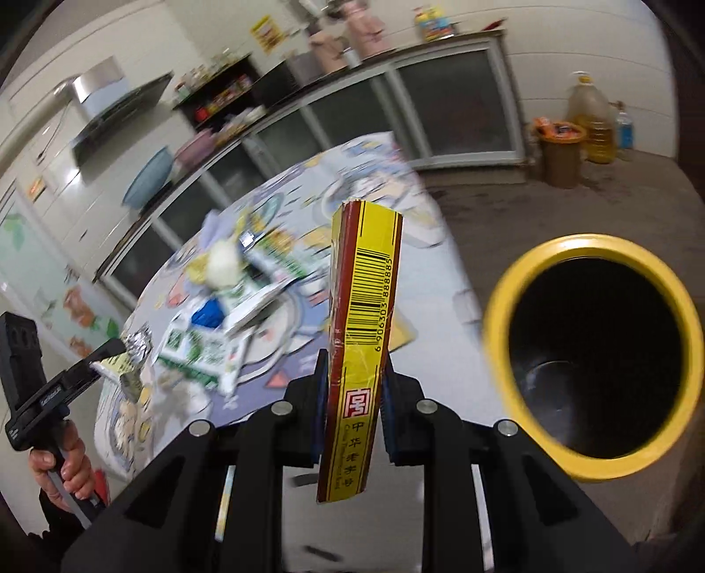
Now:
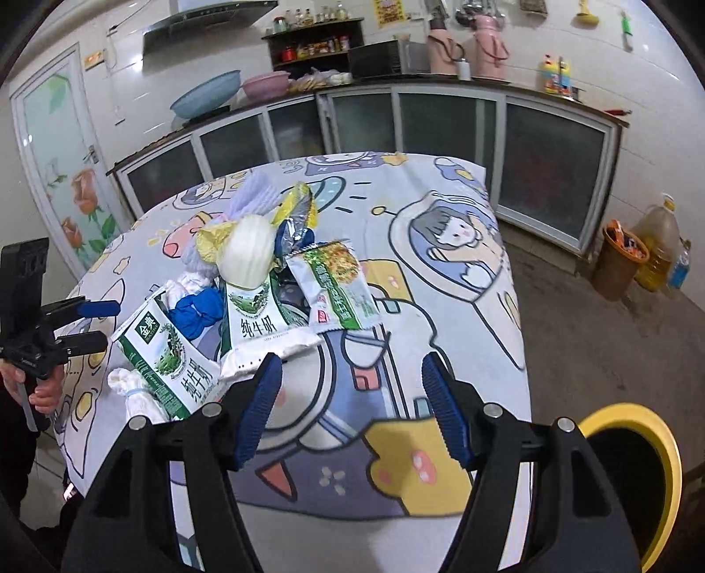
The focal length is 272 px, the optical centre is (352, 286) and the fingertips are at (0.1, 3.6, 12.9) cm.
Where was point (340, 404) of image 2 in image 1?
[309, 318]
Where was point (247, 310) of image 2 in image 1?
[235, 296]
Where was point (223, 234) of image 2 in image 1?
[203, 260]
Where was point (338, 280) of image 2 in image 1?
[285, 252]
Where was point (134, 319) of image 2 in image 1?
[163, 341]
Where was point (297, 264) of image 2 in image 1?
[254, 253]
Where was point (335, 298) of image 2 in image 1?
[286, 263]
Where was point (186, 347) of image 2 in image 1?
[203, 336]
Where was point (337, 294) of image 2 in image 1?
[288, 260]
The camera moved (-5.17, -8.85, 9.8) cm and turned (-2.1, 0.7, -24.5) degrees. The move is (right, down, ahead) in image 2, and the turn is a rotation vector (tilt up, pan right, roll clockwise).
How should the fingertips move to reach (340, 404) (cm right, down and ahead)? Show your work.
Same point in image 1: (309, 318)
Lens distortion: too large to triangulate
Depth by eye ≈ 19.1 cm
Right of the camera ≈ -0.9 cm
Down from the camera ≈ 8.9 cm
Offset = (right, down, depth) - fingertips = (-0.9, 8.9, 19.1) - (0.1, 3.6, 12.9) = (-1.0, 5.3, 6.2) cm
Between the fingers? no
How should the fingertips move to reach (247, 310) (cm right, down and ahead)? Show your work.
Same point in image 1: (235, 296)
Lens distortion: too large to triangulate
Depth by eye ≈ 23.6 cm
Right of the camera ≈ -9.7 cm
Down from the camera ≈ 2.2 cm
Offset = (right, down, depth) - fingertips = (-9.7, 2.2, 23.6) - (0.1, 3.6, 12.9) = (-9.8, -1.4, 10.7) cm
Between the fingers? no
